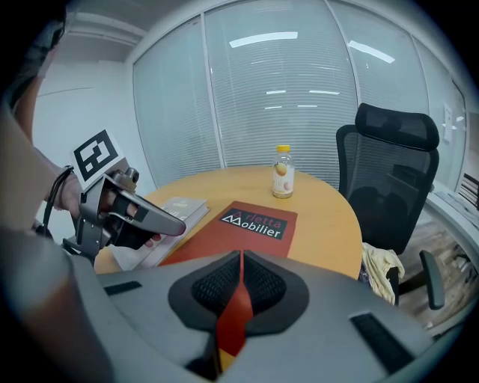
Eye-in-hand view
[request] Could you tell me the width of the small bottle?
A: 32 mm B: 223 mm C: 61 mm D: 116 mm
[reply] C
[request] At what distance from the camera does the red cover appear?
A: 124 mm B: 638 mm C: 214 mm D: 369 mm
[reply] C
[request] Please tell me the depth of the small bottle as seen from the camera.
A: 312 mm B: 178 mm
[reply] A
